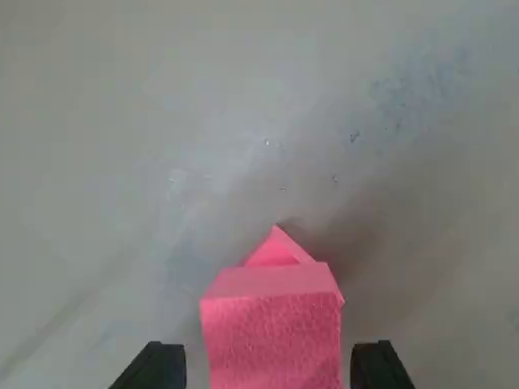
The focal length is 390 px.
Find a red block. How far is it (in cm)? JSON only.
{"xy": [271, 313], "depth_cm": 16.4}
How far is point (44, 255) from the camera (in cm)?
28.0
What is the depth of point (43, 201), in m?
0.276
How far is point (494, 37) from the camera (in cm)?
27.3
